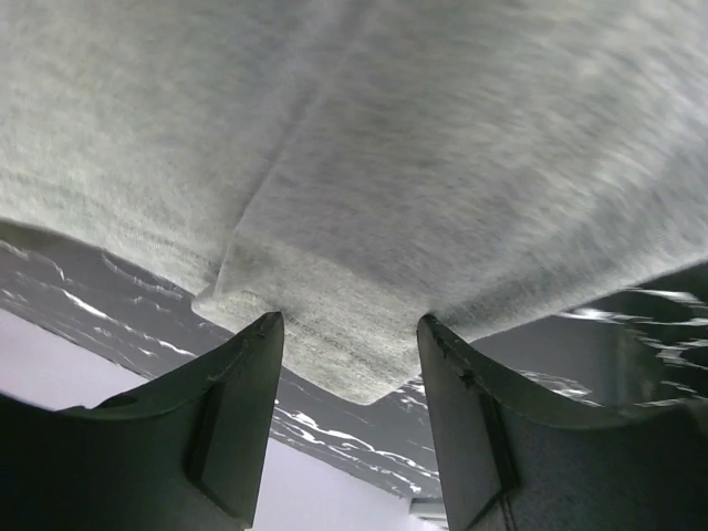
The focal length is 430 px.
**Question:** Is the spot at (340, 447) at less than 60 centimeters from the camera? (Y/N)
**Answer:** Y

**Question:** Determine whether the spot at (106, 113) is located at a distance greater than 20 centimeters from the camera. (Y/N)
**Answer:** N

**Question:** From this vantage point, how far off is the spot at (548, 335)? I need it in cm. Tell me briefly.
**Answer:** Somewhere near 13 centimeters.

